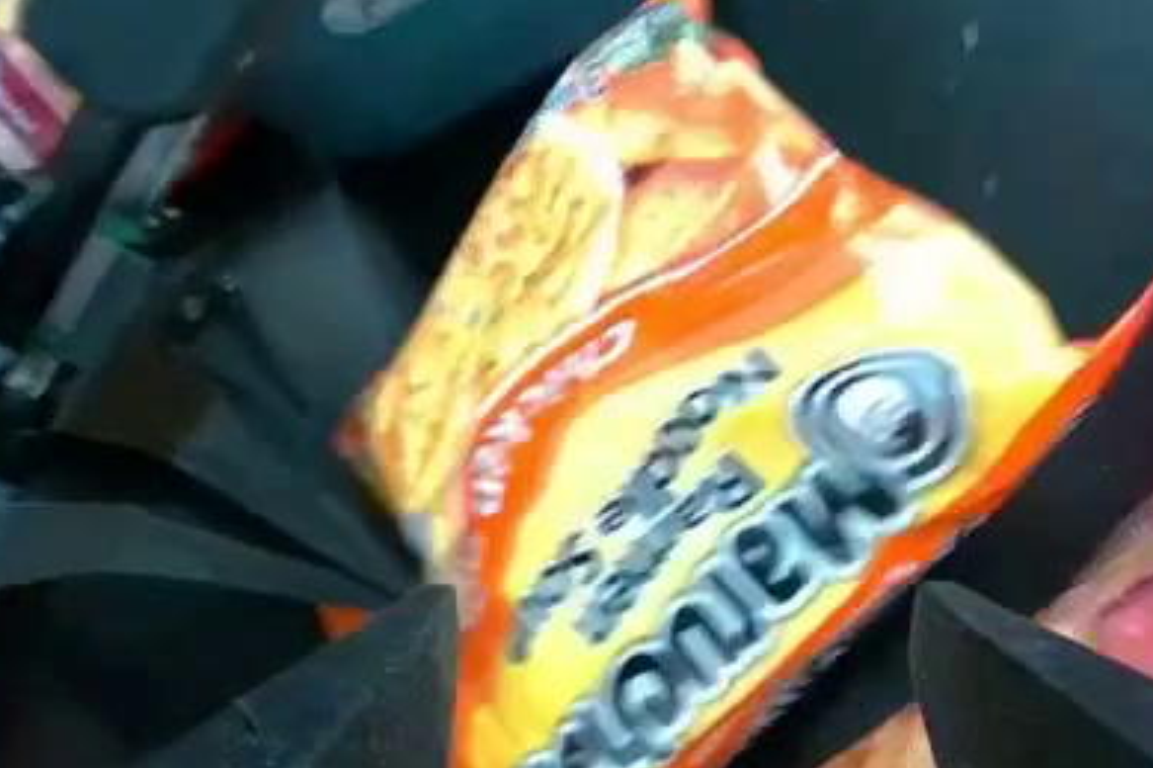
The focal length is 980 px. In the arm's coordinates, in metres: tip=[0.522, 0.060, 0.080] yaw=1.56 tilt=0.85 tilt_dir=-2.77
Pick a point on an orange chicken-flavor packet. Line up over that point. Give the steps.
Orange chicken-flavor packet: pixel (695, 523)
Going straight down, the gripper lands at: (782, 695)
Offset right in the picture ≈ -0.010 m
Offset up in the picture ≈ 0.026 m
Picture right, in the arm's axes = (cos(yaw), sin(yaw)) = (cos(1.56), sin(1.56)) = (0.011, 1.000)
Picture up, in the arm's axes = (-sin(yaw), cos(yaw)) = (-1.000, 0.011)
Move = offset right × picture right + offset up × picture up = -0.010 × (0.011, 1.000) + 0.026 × (-1.000, 0.011) = (-0.026, -0.010) m
Target = tip + move = (0.522, 0.060) + (-0.026, -0.010) = (0.496, 0.050) m
Length of the move = √((-0.026)² + (-0.010)²) = 0.028 m
Lined up already (within 0.02 m)? 0.028 ≥ 0.02, so no
